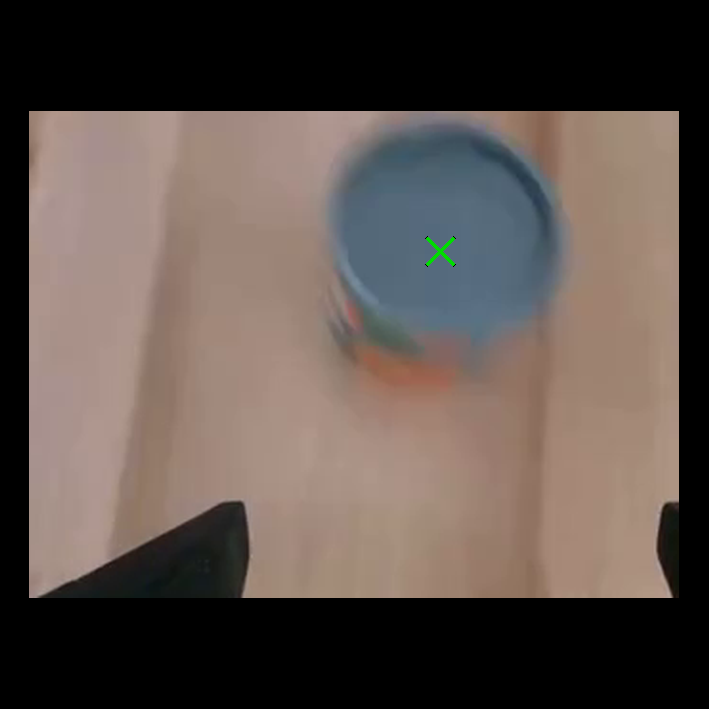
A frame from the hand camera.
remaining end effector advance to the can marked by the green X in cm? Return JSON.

{"answer_cm": 7.9}

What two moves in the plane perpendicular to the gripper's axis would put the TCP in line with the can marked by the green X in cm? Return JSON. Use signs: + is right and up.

{"right_cm": -0.2, "up_cm": 3.9}

